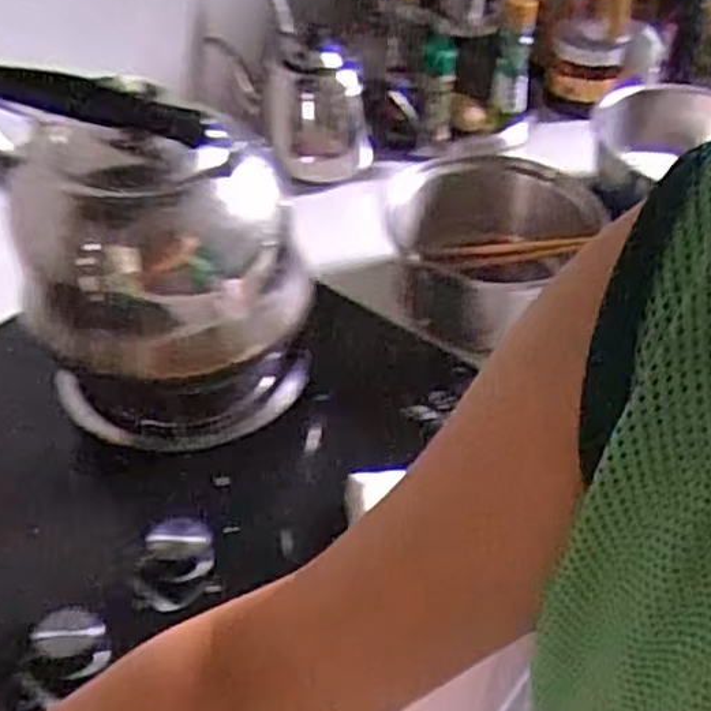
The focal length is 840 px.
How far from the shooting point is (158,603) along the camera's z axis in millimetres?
616

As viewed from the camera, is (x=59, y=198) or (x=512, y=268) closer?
(x=59, y=198)

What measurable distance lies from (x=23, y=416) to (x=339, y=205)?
475mm

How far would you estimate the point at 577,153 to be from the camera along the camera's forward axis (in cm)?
112.2

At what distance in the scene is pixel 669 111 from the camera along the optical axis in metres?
1.04

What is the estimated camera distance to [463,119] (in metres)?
1.10

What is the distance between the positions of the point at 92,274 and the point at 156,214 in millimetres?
66

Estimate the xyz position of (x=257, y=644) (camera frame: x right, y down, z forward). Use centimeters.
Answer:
(-3.7, 11.0, 31.6)

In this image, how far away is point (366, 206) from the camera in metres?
1.05

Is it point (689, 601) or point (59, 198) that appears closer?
point (689, 601)

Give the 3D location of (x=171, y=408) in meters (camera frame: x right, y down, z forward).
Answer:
(-0.156, 0.047, 0.747)

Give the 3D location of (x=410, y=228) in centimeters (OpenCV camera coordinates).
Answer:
(5.8, -12.8, 86.8)

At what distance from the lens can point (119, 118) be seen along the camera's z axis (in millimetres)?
544

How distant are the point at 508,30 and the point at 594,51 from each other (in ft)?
0.45

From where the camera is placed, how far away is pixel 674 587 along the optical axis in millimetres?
254

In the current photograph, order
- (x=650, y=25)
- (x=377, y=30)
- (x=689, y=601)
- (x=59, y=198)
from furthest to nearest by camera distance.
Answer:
(x=650, y=25), (x=377, y=30), (x=59, y=198), (x=689, y=601)

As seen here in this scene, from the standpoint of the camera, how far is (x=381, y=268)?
0.92m

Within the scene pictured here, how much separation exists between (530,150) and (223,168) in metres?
0.61

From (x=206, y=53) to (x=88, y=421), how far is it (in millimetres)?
517

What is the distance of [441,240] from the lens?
34.79 inches

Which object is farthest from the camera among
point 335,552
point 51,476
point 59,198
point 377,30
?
point 377,30

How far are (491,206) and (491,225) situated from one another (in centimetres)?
2.0

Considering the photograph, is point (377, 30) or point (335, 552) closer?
point (335, 552)
